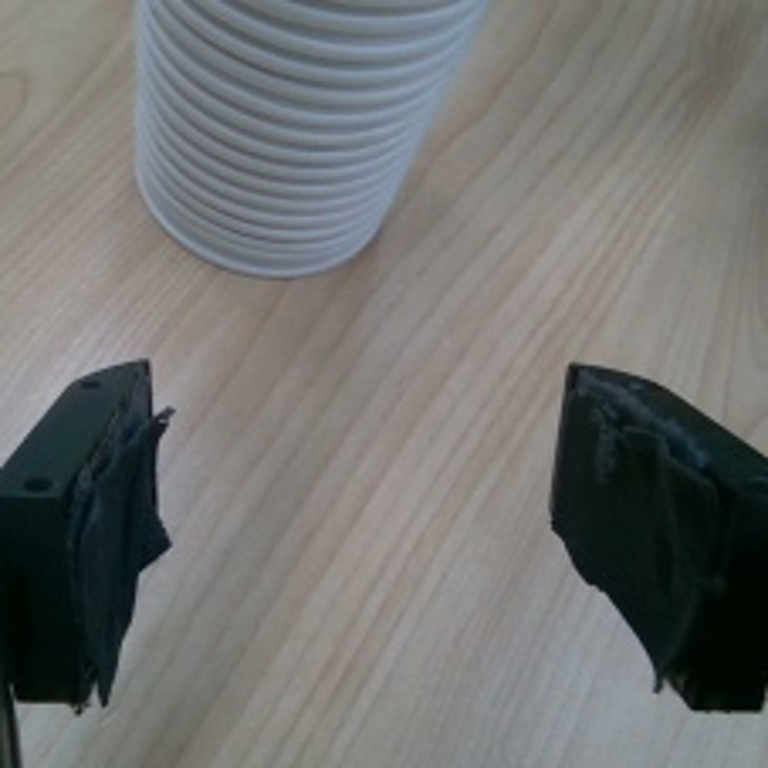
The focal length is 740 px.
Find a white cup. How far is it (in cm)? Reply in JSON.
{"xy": [292, 89], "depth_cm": 14.0}
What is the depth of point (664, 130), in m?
0.250
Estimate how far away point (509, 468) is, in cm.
18.4
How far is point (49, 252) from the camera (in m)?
0.186
